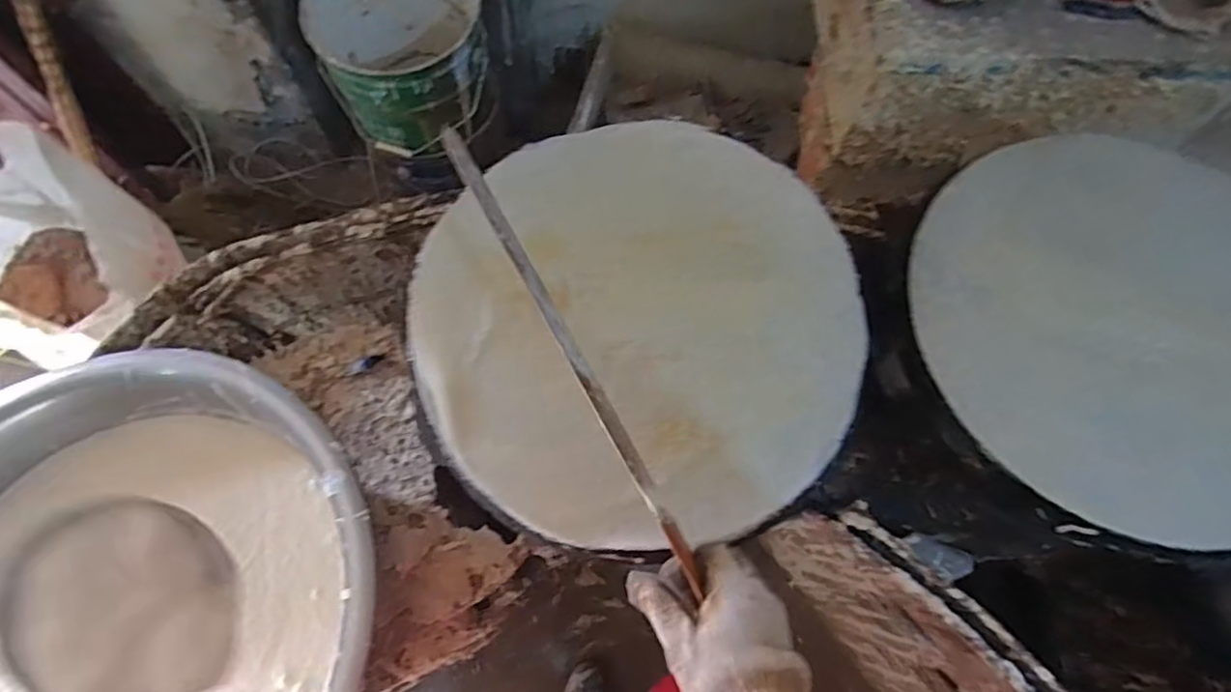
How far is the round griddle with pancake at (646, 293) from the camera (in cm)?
54.9
